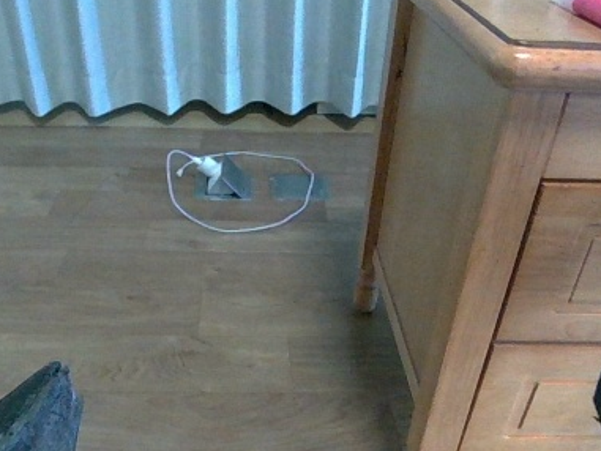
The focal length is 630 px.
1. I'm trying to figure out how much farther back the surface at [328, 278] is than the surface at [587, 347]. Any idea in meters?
0.54
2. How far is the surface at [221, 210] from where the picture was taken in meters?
1.26
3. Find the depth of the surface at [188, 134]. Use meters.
1.59
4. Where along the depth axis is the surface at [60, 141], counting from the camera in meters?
1.51
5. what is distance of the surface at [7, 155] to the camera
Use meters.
1.42
